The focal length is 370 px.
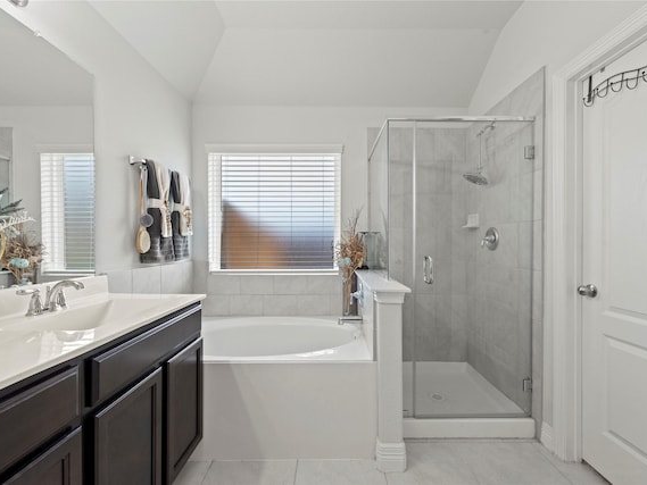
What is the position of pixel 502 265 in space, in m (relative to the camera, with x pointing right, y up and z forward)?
(1.18, -0.15, 2.39)

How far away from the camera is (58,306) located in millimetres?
1518

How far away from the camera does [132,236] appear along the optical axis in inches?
88.7

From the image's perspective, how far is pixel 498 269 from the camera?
2422 millimetres

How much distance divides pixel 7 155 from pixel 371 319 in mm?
1778

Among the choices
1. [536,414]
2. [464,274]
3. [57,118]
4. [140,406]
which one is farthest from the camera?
[464,274]

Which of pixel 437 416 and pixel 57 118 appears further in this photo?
pixel 437 416

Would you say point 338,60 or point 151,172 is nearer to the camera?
point 151,172

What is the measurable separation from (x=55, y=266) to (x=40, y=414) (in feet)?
3.04

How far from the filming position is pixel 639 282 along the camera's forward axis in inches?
61.2

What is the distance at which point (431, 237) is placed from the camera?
98.1 inches

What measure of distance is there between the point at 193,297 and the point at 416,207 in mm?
1493

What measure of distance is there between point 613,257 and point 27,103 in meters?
2.60

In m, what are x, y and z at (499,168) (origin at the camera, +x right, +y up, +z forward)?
(1.15, 0.48, 2.37)

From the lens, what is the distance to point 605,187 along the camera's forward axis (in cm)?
173

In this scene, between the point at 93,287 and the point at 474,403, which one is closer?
the point at 93,287

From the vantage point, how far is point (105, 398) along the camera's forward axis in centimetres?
112

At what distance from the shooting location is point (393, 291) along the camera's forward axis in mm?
1880

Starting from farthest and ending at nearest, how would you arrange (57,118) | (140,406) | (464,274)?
(464,274) → (57,118) → (140,406)

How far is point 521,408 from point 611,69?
1900mm

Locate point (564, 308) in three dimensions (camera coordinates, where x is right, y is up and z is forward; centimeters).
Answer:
(127, -35, 190)

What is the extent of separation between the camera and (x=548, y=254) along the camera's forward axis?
2.02m

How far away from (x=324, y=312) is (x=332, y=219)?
82 cm
